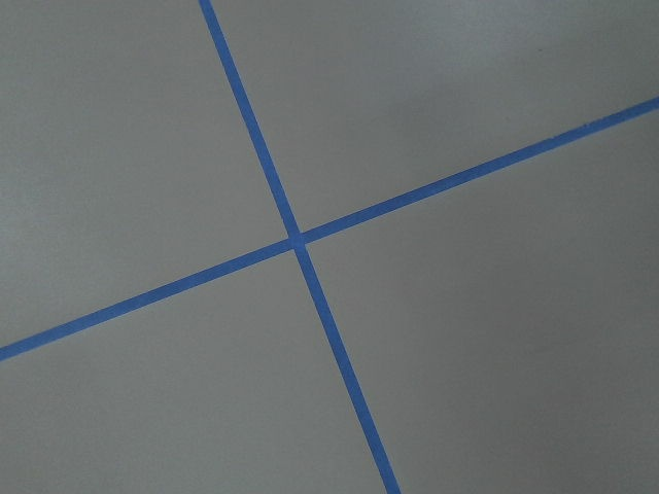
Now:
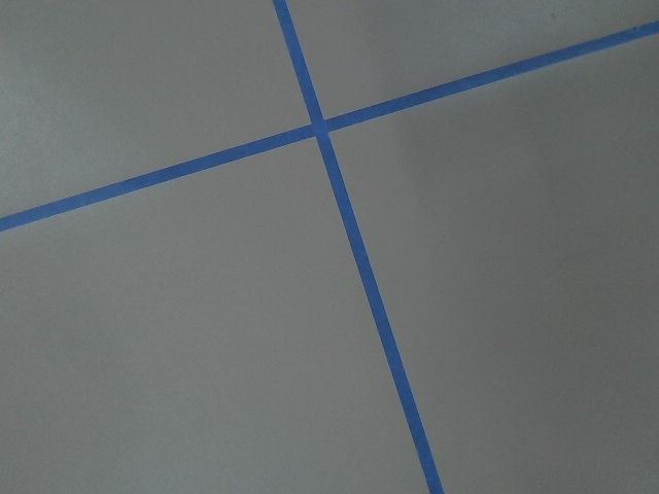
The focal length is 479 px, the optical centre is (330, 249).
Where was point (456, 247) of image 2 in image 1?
[433, 346]
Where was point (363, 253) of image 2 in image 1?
[346, 358]
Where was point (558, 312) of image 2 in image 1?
[535, 402]
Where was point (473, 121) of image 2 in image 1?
[440, 225]
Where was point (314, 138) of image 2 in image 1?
[292, 251]
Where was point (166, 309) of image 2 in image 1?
[161, 425]
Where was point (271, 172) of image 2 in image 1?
[253, 286]
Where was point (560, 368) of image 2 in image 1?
[542, 457]
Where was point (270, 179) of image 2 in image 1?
[253, 293]
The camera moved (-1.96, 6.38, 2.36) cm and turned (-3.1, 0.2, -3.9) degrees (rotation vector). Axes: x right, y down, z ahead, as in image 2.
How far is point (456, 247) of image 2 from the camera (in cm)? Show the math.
Same point in image 1: (433, 346)
Lens distortion: small
Corrected for the turn = (433, 346) rotated by (3.1, -0.2, 3.9) degrees = (424, 326)
Parallax in y = 326 − 247 = 79 px
Pixels from centre = 326 − 249 = 77 px
Depth = (focal length × move down − pixels from centre × move ahead) ÷ parallax = (479 × 6.38 − 77 × 2.36) ÷ 79 = (3056.02 − 181.72) ÷ 79 = 2874.3 ÷ 79 = 36.4 cm
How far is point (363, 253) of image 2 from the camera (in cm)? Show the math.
Same point in image 1: (346, 358)
Lens distortion: small
Corrected for the turn = (346, 358) rotated by (3.1, -0.2, 3.9) degrees = (338, 332)
Parallax in y = 332 − 253 = 79 px
Pixels from centre = 332 − 249 = 83 px
Depth = (focal length × move down − pixels from centre × move ahead) ÷ parallax = (479 × 6.38 − 83 × 2.36) ÷ 79 = (3056.02 − 195.88) ÷ 79 = 2860.14 ÷ 79 = 36.2 cm
